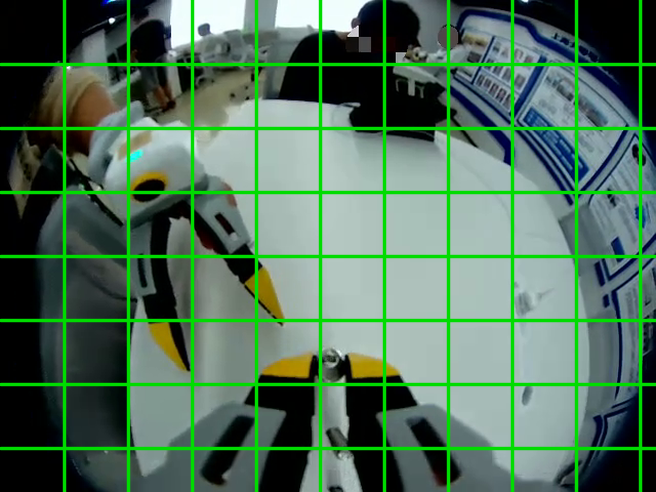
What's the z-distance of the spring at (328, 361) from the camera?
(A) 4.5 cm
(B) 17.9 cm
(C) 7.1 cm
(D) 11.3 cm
(D) 11.3 cm
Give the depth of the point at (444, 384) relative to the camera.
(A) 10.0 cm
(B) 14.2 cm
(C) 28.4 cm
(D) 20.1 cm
(D) 20.1 cm
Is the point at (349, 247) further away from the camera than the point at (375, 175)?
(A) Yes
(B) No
(B) No
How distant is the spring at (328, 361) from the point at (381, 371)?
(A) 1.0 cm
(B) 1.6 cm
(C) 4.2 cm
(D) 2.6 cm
(C) 4.2 cm
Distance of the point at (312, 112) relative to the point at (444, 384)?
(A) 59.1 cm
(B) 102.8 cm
(A) 59.1 cm
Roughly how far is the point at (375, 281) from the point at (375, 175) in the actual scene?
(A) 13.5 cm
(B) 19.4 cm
(B) 19.4 cm
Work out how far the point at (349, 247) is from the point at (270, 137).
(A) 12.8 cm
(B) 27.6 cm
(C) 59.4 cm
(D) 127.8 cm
(B) 27.6 cm
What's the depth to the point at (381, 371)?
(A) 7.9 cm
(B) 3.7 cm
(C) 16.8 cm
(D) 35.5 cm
(A) 7.9 cm
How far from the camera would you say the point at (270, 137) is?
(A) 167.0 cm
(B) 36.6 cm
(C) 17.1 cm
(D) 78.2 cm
(B) 36.6 cm
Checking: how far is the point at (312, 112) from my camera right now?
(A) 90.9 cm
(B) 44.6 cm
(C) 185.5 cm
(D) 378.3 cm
(B) 44.6 cm
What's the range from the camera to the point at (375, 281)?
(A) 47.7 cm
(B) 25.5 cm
(B) 25.5 cm
